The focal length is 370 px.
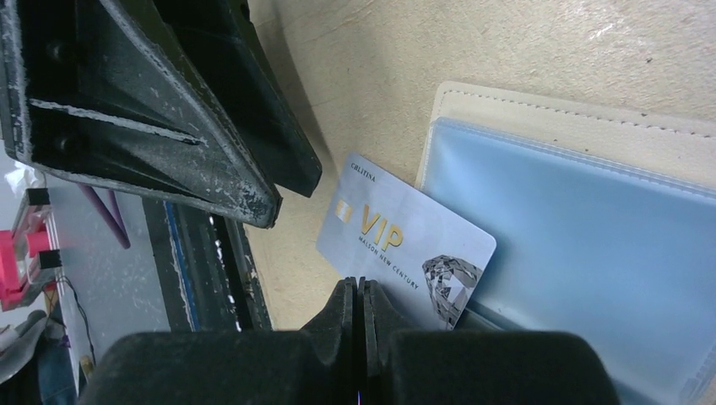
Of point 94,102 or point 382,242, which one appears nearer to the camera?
point 94,102

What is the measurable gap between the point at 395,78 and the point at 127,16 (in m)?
0.10

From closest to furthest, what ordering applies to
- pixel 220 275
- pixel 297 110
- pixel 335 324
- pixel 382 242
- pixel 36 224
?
1. pixel 335 324
2. pixel 382 242
3. pixel 297 110
4. pixel 220 275
5. pixel 36 224

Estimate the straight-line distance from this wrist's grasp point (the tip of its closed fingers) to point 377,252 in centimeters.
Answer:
2.1

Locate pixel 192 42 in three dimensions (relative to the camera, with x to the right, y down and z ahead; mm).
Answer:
(-72, -68, 151)

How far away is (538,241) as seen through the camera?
0.373 ft

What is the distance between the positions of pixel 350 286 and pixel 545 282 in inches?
2.48

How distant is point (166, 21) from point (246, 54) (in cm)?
3.8

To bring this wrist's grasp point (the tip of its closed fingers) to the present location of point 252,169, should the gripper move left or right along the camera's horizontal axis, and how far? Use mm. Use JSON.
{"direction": "left", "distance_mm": 35}

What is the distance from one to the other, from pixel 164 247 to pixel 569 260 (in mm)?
314

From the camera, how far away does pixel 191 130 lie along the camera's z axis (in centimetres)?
11.9

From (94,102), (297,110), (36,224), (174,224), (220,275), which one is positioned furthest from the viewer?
(36,224)

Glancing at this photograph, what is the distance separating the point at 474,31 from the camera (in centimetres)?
13.0

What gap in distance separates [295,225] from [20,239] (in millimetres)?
824

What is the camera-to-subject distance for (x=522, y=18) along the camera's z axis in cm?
12.0

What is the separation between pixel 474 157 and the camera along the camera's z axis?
0.12 m

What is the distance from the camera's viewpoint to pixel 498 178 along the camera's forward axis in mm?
119

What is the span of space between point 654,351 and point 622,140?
0.187ft

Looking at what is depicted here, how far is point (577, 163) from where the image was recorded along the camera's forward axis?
102mm

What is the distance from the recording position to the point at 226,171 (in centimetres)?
12.3

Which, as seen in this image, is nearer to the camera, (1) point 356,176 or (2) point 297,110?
(1) point 356,176

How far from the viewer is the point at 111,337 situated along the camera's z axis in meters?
0.45

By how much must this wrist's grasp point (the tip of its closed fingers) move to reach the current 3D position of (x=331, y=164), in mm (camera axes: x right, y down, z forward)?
(-14, -57, 37)

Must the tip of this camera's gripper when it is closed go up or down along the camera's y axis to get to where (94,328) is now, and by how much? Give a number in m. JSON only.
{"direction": "down", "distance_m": 0.132}

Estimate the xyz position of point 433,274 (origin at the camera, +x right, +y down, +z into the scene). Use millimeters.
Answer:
(25, 25, 134)

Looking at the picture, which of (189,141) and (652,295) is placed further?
(189,141)

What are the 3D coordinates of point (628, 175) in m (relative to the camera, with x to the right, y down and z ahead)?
(0.069, -0.008, 0.094)
